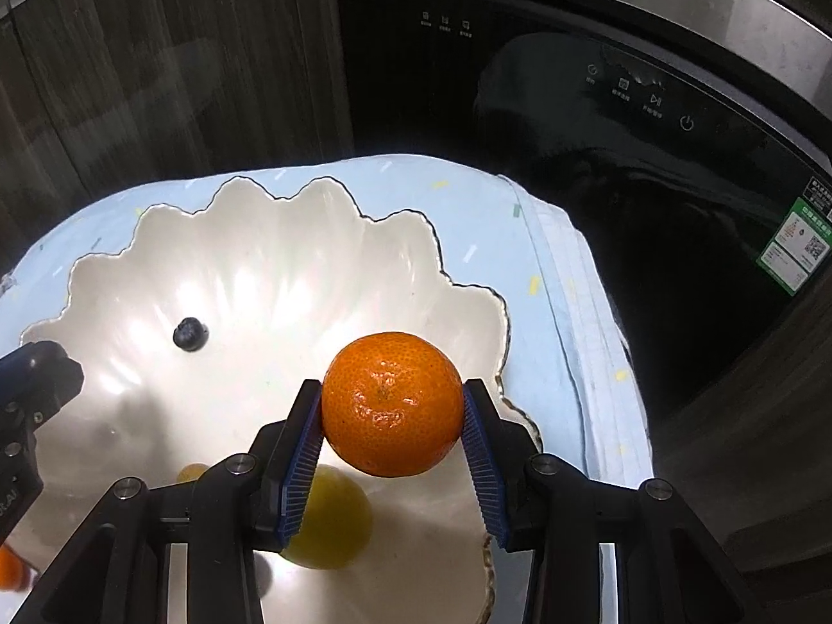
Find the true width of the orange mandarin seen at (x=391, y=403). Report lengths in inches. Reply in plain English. Side to side, the width of the orange mandarin seen at (x=391, y=403) is about 1.6 inches.
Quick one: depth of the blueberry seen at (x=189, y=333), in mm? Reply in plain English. The range from the camera to the blueberry seen at (x=189, y=333) is 222 millimetres.
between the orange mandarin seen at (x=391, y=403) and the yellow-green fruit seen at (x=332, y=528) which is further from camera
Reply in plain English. As for the orange mandarin seen at (x=391, y=403) and the yellow-green fruit seen at (x=332, y=528), the farther away is the yellow-green fruit.
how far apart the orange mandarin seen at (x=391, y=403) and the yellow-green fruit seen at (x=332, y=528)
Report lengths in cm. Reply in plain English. The estimated distance from the yellow-green fruit seen at (x=332, y=528) to the orange mandarin seen at (x=391, y=403) is 7.2 centimetres.
